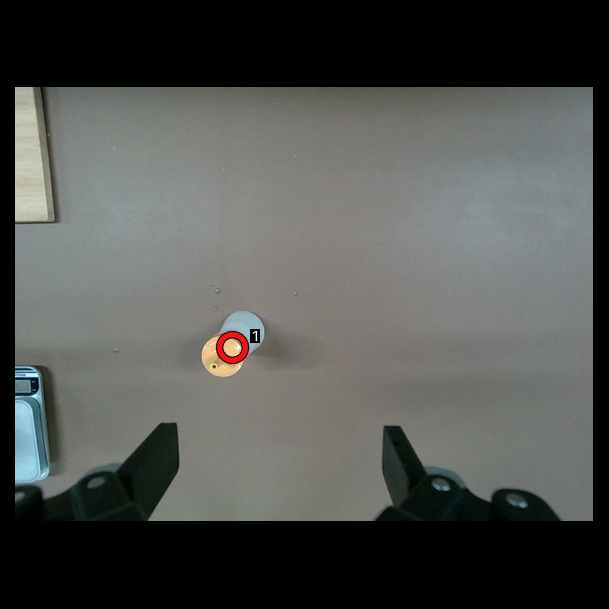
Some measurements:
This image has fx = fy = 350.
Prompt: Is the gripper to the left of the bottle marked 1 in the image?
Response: No.

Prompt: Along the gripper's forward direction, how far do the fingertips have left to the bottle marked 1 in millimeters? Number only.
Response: 272

